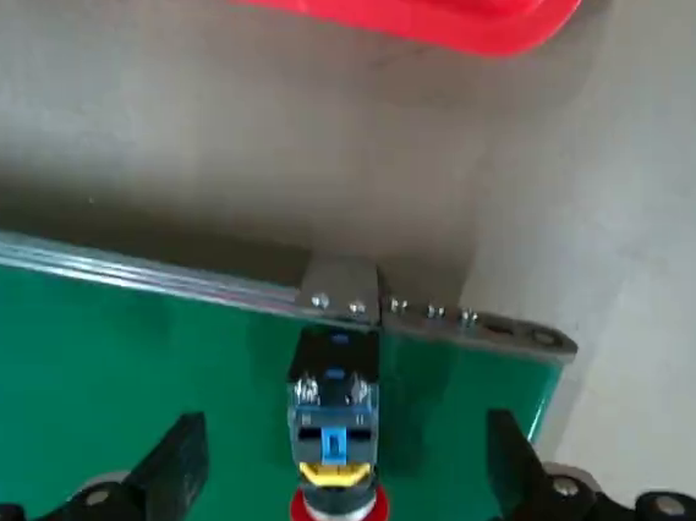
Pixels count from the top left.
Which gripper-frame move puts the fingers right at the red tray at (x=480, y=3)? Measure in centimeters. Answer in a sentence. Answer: For the jaws to reach the red tray, they need to travel 5.3 centimeters right, 15.5 centimeters up and 6.7 centimeters forward.
